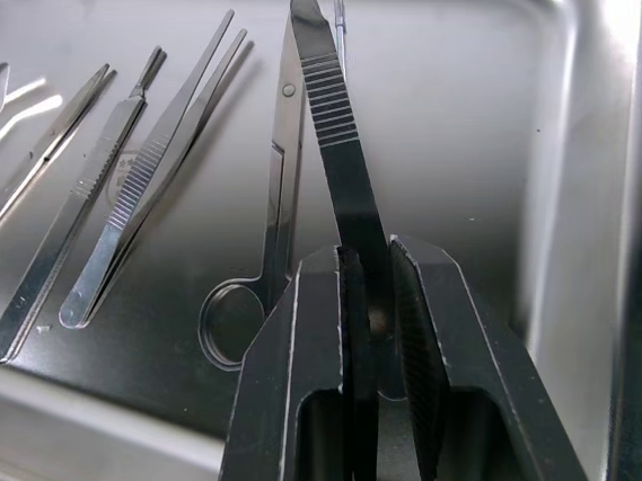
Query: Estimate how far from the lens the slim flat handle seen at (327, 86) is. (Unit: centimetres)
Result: Looking through the camera, the slim flat handle seen at (327, 86) is about 11.0 cm away.
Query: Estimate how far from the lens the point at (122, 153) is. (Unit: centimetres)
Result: Looking through the camera, the point at (122, 153) is about 14.4 cm away.
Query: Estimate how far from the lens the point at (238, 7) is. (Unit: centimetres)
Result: Looking through the camera, the point at (238, 7) is about 15.3 cm away.
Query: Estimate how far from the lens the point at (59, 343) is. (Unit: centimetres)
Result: Looking through the camera, the point at (59, 343) is about 12.8 cm away.
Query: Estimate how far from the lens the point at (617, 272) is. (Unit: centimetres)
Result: Looking through the camera, the point at (617, 272) is about 9.5 cm away.
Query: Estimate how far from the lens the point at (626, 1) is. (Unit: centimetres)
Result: Looking through the camera, the point at (626, 1) is about 11.2 cm away.
